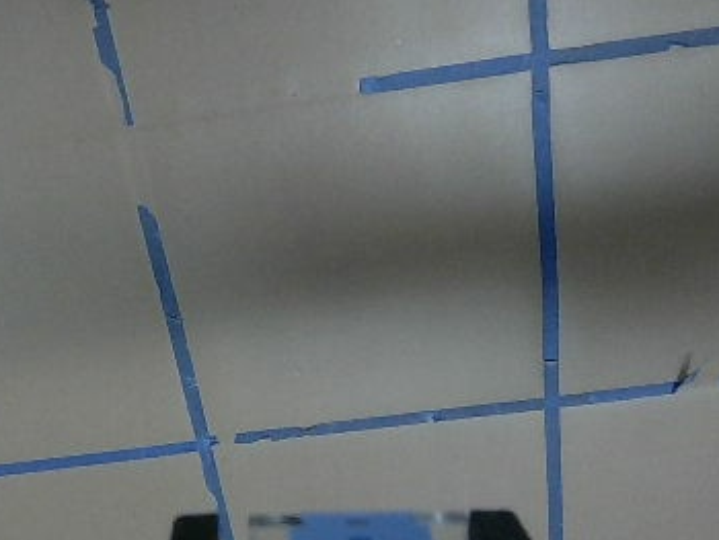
Taking depth into account, the surface at (422, 426) and the surface at (627, 405) are 14cm apart.
In this image, the depth of the surface at (194, 364) is roughly 62cm.
Looking through the camera, the surface at (15, 368) is about 61cm away.
The surface at (627, 405) sits 66cm from the camera.
The estimated depth of the surface at (309, 343) from the camera is 62cm.
